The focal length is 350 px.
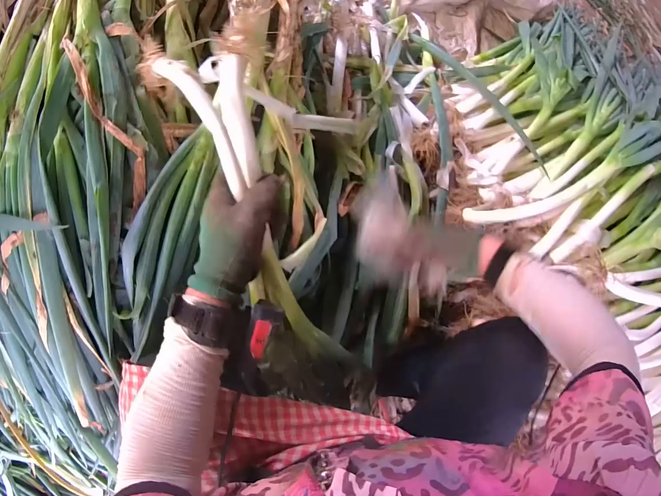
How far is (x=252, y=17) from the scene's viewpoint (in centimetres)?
42.3

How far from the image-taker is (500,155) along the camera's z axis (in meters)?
0.68

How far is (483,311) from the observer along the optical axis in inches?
24.06

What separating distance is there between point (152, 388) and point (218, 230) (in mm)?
156

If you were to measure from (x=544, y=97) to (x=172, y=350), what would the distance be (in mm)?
898

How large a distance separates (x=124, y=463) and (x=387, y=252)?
414mm

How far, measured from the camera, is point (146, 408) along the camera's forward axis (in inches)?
10.17

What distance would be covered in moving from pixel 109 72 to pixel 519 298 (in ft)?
1.80

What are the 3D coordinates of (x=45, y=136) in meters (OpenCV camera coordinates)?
(-0.328, -0.130, 0.297)

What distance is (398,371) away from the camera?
2.272ft

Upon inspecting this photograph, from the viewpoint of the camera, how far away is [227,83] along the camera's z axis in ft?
1.07

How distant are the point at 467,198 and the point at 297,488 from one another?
1.942 feet

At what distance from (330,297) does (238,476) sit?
0.34 meters

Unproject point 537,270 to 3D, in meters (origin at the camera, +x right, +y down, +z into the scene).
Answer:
(0.237, 0.027, 0.352)

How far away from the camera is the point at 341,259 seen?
2.003ft

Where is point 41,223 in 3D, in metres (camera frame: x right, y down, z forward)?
(-0.337, -0.026, 0.312)

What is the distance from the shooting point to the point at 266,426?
14.28 inches

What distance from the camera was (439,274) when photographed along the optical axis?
1.586ft
